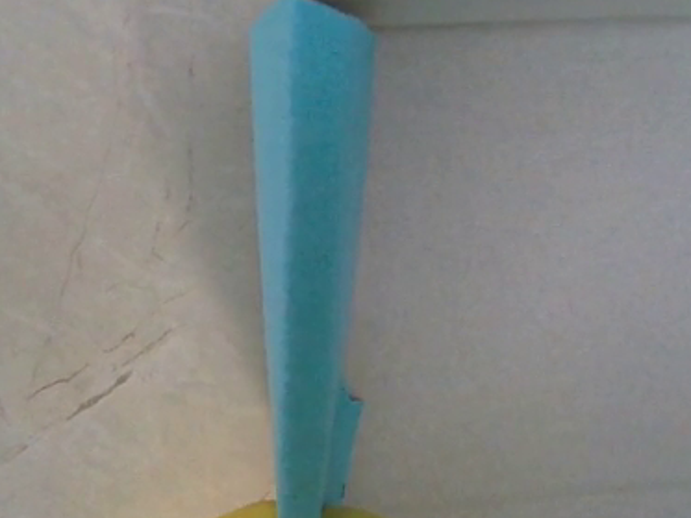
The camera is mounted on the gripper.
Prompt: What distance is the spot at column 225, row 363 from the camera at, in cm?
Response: Depth: 9.3 cm.

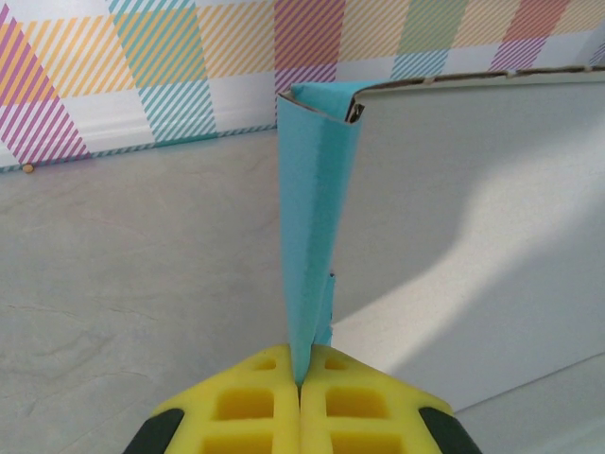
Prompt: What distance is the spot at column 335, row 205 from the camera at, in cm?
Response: Depth: 6.1 cm.

